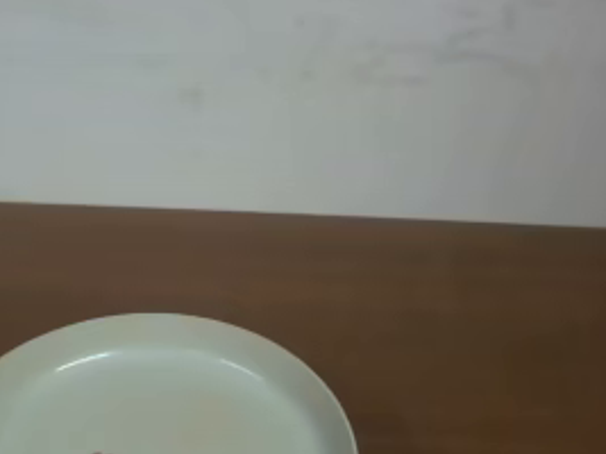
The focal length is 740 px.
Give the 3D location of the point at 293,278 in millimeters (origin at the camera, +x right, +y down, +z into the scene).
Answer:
(-8, 37, 526)

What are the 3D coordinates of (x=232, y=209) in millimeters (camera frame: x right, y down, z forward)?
(-61, -14, 629)

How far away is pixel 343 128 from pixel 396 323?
189mm

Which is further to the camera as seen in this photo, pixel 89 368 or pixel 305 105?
pixel 305 105

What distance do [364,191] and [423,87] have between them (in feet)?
0.30

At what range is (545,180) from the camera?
2.070 feet

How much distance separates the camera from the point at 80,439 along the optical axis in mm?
325

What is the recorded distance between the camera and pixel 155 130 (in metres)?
0.60

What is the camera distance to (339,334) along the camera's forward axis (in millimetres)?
461

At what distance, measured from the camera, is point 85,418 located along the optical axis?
33.6 cm

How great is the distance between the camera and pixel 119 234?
1.872 feet

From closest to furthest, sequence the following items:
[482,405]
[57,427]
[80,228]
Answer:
[57,427], [482,405], [80,228]

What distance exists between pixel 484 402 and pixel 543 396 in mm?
35

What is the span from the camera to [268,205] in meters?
0.63

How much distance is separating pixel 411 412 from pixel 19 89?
40.1 cm

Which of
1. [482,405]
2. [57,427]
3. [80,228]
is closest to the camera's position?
[57,427]

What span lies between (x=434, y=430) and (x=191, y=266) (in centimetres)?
22.0

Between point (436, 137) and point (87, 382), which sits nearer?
point (87, 382)

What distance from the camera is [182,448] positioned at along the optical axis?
12.95 inches

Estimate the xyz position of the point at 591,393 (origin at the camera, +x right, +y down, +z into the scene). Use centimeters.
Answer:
(15.5, 9.2, 42.8)

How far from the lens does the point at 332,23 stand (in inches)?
22.64

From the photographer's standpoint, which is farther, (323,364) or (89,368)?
(323,364)

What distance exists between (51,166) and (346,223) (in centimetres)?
25.2
